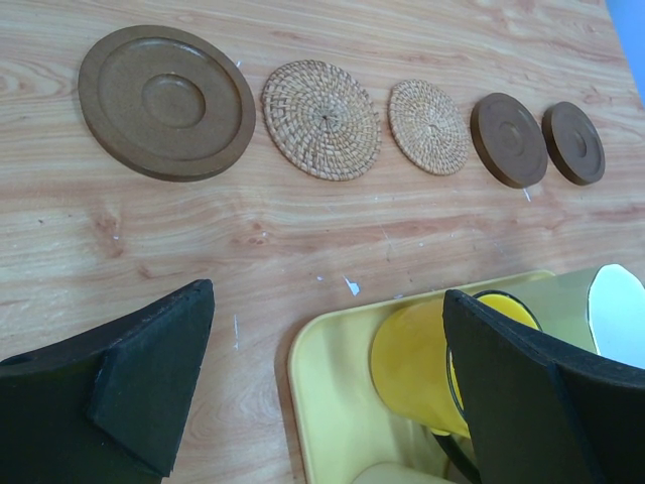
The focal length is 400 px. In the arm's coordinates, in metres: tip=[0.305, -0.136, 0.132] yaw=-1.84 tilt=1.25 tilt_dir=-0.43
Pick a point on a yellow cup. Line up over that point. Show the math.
Yellow cup: at (410, 360)
Spot straight below the gripper: (244, 329)
Gap right in the image ≈ 0.093 m
Gap up in the image ≈ -0.016 m
Image right, in the arm's axes = (cos(yaw), sin(yaw)) = (cos(-1.84), sin(-1.84)) = (-0.266, -0.964)
Image up, in the arm's axes = (-sin(yaw), cos(yaw)) = (0.964, -0.266)
Move = gap right × image right + gap up × image up = 0.093 × (-0.266, -0.964) + (-0.016) × (0.964, -0.266) = (-0.040, -0.085) m
New position = tip + move = (0.305, -0.136) + (-0.040, -0.085) = (0.265, -0.221) m
Length of the move = √((-0.040)² + (-0.085)²) = 0.094 m
Lined up to begin with (within 0.02 m)? 0.094 ≥ 0.02, so no
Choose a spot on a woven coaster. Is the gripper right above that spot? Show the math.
Woven coaster: at (320, 118)
Spot straight below the gripper: (244, 329)
Gap right in the image ≈ 0.042 m
Gap up in the image ≈ 0.169 m
Image right, in the arm's axes = (cos(yaw), sin(yaw)) = (cos(-1.84), sin(-1.84)) = (-0.266, -0.964)
Image up, in the arm's axes = (-sin(yaw), cos(yaw)) = (0.964, -0.266)
Move = gap right × image right + gap up × image up = 0.042 × (-0.266, -0.964) + 0.169 × (0.964, -0.266) = (0.152, -0.085) m
New position = tip + move = (0.305, -0.136) + (0.152, -0.085) = (0.457, -0.221) m
Length of the move = √(0.152² + (-0.085)²) = 0.174 m
Lined up (within 0.02 m)? 0.174 ≥ 0.02, so no
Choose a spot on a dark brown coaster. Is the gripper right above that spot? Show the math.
Dark brown coaster: at (168, 106)
Spot straight below the gripper: (244, 329)
Gap right in the image ≈ -0.068 m
Gap up in the image ≈ 0.139 m
Image right, in the arm's axes = (cos(yaw), sin(yaw)) = (cos(-1.84), sin(-1.84)) = (-0.266, -0.964)
Image up, in the arm's axes = (-sin(yaw), cos(yaw)) = (0.964, -0.266)
Move = gap right × image right + gap up × image up = -0.068 × (-0.266, -0.964) + 0.139 × (0.964, -0.266) = (0.152, 0.029) m
New position = tip + move = (0.305, -0.136) + (0.152, 0.029) = (0.457, -0.107) m
Length of the move = √(0.152² + 0.029²) = 0.155 m
Lined up (within 0.02 m)? 0.155 ≥ 0.02, so no
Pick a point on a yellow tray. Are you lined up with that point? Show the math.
Yellow tray: at (350, 434)
Spot straight below the gripper: (244, 329)
Gap right in the image ≈ 0.080 m
Gap up in the image ≈ -0.063 m
Image right, in the arm's axes = (cos(yaw), sin(yaw)) = (cos(-1.84), sin(-1.84)) = (-0.266, -0.964)
Image up, in the arm's axes = (-sin(yaw), cos(yaw)) = (0.964, -0.266)
Move = gap right × image right + gap up × image up = 0.080 × (-0.266, -0.964) + (-0.063) × (0.964, -0.266) = (-0.082, -0.060) m
New position = tip + move = (0.305, -0.136) + (-0.082, -0.060) = (0.223, -0.196) m
Length of the move = √((-0.082)² + (-0.060)²) = 0.102 m
Lined up (within 0.02 m)? 0.102 ≥ 0.02, so no
